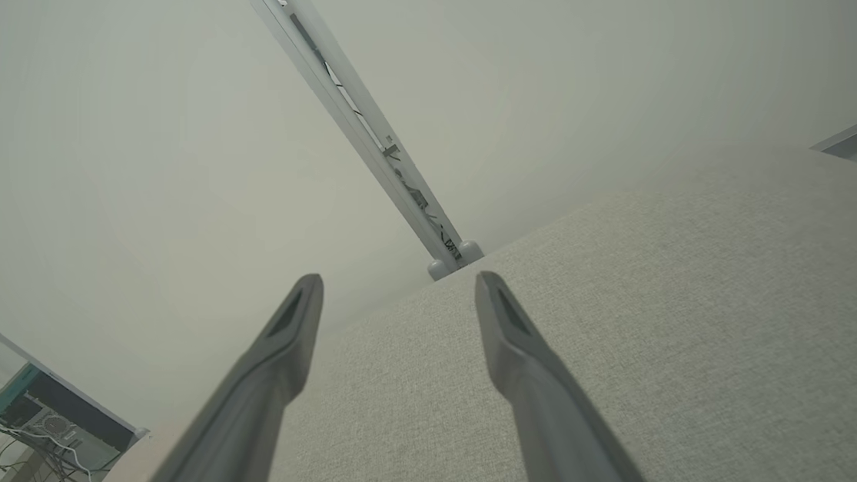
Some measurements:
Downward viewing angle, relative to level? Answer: Approx. 24°.
